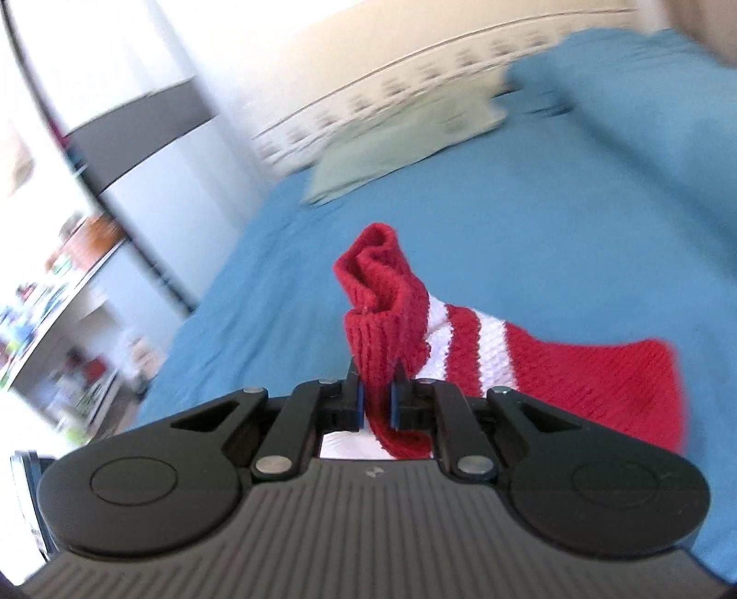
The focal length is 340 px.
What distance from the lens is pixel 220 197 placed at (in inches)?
53.40

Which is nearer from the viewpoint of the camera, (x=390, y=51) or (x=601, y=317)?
(x=601, y=317)

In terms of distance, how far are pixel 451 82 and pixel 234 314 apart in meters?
1.07

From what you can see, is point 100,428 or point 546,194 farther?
point 100,428

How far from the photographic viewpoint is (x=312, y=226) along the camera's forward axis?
0.98 metres

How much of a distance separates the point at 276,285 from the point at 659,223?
2.618ft

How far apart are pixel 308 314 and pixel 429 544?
0.62 m

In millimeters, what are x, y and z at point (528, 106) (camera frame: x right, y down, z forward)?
(493, -624, 920)

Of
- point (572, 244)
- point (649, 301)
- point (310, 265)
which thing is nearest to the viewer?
point (649, 301)

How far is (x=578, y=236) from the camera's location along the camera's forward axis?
1.511ft

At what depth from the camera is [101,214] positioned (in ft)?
2.60

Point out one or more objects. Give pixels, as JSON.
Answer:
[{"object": "white-striped sleeve", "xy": [576, 383]}]

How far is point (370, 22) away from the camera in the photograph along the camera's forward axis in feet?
3.18

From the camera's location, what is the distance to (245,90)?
120.7 centimetres

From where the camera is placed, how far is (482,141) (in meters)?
0.90

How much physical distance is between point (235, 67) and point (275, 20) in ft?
0.91

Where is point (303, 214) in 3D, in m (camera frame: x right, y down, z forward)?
(-0.238, -0.268, 1.081)

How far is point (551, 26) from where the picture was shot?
2.753 ft
